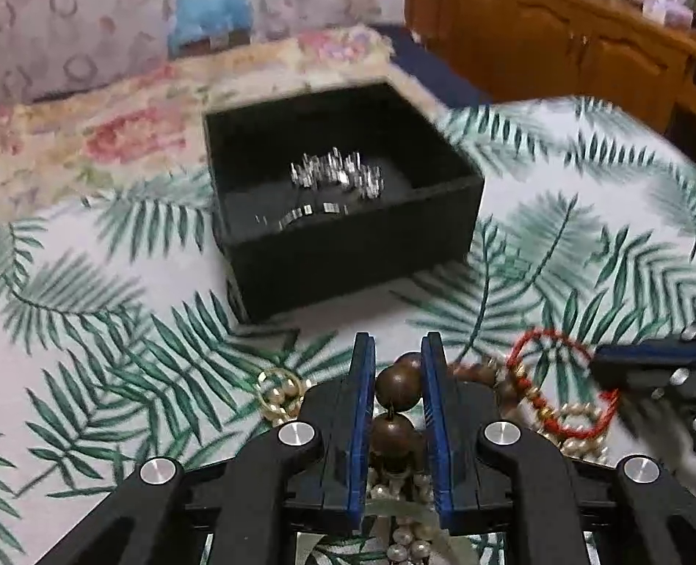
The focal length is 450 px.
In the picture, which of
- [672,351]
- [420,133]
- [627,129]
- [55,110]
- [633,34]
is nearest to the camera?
[672,351]

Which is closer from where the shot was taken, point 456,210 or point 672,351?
point 672,351

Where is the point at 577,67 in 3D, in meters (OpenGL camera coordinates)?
(0.731, 0.686, -1.197)

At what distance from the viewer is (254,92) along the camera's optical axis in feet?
3.491

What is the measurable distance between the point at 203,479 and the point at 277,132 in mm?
249

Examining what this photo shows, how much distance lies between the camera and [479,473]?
72 millimetres

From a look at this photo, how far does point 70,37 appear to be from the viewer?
1.466 metres

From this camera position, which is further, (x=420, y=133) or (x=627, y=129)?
(x=627, y=129)

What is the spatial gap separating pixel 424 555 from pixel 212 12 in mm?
2029

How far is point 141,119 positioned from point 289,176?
91.0 centimetres

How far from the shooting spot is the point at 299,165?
11.85 inches

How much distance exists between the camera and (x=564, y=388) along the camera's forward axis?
195 millimetres

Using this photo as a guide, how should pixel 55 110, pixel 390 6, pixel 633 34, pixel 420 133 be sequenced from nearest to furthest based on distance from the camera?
pixel 420 133 < pixel 633 34 < pixel 55 110 < pixel 390 6

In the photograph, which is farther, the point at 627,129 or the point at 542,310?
the point at 627,129

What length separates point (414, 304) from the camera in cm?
23.3

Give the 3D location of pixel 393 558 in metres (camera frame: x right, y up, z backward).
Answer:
(0.014, -0.105, -0.147)

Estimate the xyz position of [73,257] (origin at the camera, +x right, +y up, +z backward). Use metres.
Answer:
(-0.184, 0.012, -0.261)

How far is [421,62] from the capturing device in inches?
46.61

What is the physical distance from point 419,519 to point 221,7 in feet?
6.648

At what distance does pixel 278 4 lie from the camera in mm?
1748

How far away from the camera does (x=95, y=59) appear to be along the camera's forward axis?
1.589m

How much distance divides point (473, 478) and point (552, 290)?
19.0 centimetres

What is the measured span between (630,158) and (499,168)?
0.134 meters
